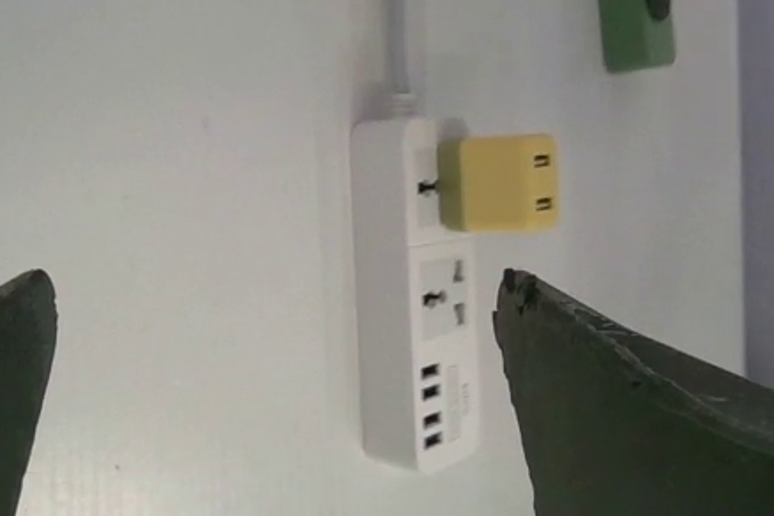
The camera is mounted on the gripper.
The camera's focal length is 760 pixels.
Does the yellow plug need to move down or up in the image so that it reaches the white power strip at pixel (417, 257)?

down

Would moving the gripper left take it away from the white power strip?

yes

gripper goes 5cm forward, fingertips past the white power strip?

no

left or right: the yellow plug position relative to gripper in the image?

right

